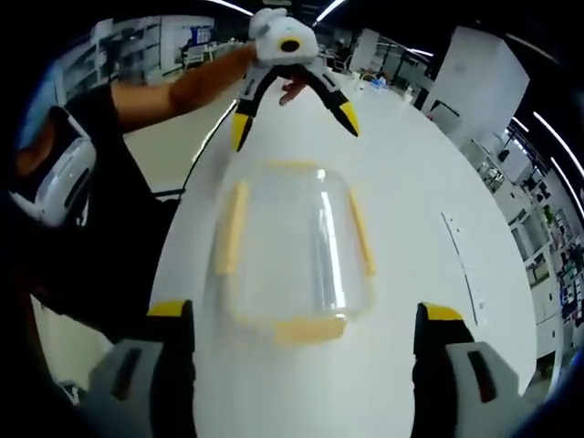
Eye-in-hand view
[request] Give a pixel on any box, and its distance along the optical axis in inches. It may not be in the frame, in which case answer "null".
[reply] <292, 252>, 10.8 in
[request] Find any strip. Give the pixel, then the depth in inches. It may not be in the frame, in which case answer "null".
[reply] <460, 257>, 12.8 in
